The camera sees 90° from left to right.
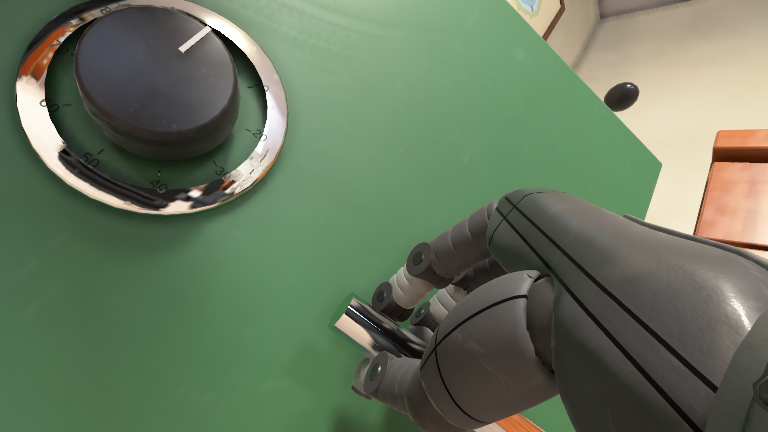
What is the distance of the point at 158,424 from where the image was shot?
14.1 cm

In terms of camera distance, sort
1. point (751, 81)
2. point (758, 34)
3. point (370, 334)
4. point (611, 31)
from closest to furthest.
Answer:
1. point (370, 334)
2. point (751, 81)
3. point (758, 34)
4. point (611, 31)

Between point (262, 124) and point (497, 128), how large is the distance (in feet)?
0.458

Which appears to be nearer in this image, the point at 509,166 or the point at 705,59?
the point at 509,166

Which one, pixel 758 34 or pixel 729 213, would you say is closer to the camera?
pixel 729 213

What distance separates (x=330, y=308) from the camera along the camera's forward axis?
6.86 inches

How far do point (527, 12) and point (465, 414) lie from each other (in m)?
1.503

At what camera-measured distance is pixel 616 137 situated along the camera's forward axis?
0.929 feet

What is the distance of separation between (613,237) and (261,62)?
16.6cm

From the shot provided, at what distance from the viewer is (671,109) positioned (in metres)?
1.293

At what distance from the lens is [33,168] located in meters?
0.142

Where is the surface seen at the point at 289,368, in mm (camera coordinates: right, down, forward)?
(-40, 64, 162)

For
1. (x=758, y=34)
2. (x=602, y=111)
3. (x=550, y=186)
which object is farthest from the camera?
(x=758, y=34)

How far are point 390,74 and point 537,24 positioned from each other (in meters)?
1.414

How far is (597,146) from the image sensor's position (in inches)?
10.73

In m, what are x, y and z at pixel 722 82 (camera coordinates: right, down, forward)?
(1.110, -0.438, 1.266)

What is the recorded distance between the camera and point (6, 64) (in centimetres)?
14.5

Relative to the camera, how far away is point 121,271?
14.6cm

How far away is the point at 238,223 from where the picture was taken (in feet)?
0.545

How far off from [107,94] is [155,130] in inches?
0.73

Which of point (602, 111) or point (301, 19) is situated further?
point (602, 111)

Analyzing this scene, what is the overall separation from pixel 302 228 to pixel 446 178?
3.37 inches

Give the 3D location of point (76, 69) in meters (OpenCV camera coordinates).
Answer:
(-0.104, -0.049, 0.130)
